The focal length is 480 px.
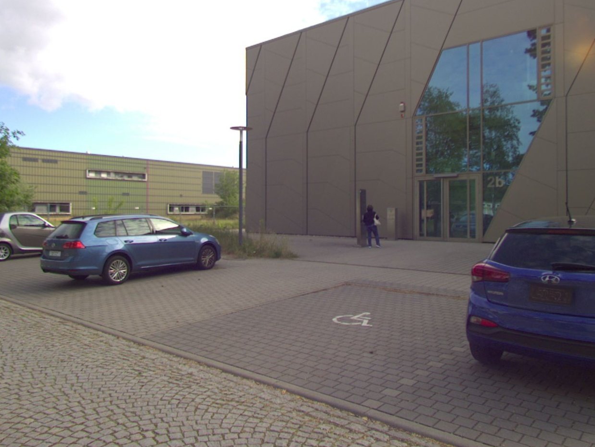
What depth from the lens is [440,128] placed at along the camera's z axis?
136ft

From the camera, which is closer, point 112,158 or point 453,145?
point 453,145

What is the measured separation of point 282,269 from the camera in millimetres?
12274

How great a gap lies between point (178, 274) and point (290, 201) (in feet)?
41.1

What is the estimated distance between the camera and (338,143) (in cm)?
2198

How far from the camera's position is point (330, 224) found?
22.3 m

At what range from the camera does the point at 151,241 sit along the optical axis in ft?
35.8

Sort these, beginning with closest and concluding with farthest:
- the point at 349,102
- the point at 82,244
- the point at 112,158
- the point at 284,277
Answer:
the point at 82,244, the point at 284,277, the point at 349,102, the point at 112,158

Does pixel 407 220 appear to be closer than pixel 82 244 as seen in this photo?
No

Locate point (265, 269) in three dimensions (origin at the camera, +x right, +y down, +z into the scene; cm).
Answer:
(-83, 113, 1235)

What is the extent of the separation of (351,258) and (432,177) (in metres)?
6.77

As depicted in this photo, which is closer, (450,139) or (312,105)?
(312,105)

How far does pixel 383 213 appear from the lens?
20524 millimetres

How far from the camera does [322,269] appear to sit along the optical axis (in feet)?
39.7

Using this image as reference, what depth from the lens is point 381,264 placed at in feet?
42.2

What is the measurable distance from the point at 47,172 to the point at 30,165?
2.66m

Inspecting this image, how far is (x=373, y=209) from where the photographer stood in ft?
56.2

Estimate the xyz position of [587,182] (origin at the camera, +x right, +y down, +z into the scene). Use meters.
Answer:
(9.38, -1.31, 15.92)

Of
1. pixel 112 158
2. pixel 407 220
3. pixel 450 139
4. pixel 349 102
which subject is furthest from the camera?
pixel 112 158

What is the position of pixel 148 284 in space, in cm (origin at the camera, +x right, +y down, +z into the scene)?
(-323, 128, 1030)

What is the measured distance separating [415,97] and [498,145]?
79.1 feet

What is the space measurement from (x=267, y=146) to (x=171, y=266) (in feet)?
47.3

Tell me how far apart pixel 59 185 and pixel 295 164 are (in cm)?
5879
